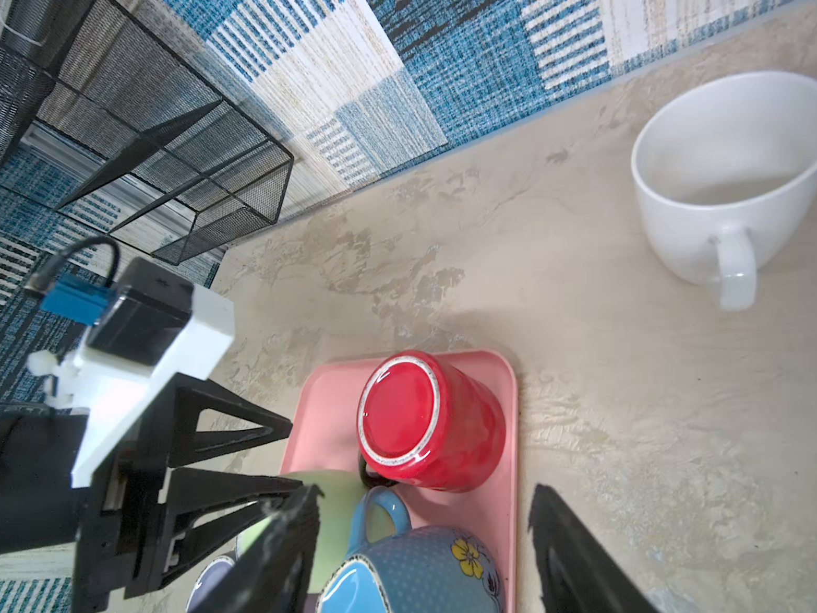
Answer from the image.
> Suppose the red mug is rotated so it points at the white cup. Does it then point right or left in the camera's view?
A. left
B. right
B.
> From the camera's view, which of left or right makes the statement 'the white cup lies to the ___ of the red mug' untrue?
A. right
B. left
B.
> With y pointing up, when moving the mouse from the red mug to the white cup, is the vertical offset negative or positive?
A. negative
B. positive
B.
